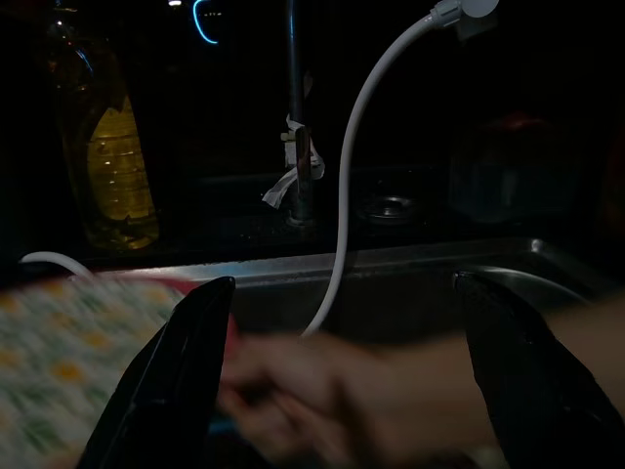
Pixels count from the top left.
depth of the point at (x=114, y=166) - 418 millimetres
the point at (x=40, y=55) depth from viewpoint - 372 millimetres
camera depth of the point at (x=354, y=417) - 197 millimetres
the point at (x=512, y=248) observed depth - 445 millimetres
